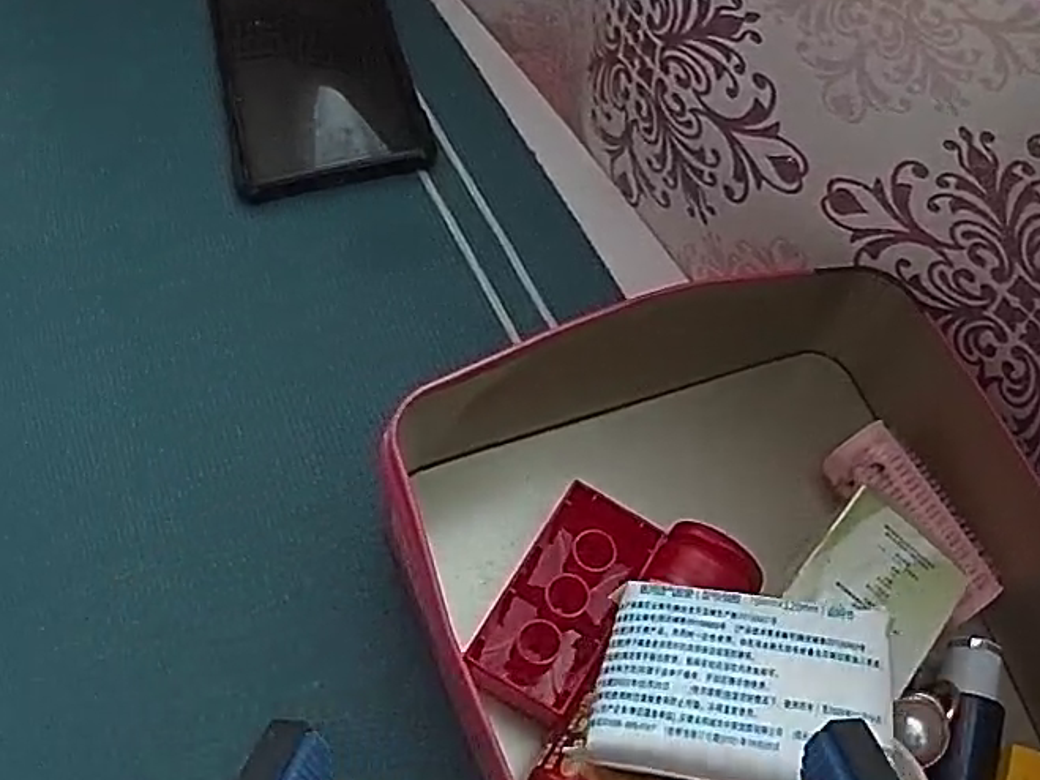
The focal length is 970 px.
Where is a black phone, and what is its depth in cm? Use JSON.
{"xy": [306, 45], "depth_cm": 36.5}
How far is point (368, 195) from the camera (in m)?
0.35
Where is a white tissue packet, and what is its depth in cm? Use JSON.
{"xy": [710, 687], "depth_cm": 22.7}
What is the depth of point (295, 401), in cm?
30.8
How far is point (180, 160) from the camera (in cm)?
34.3
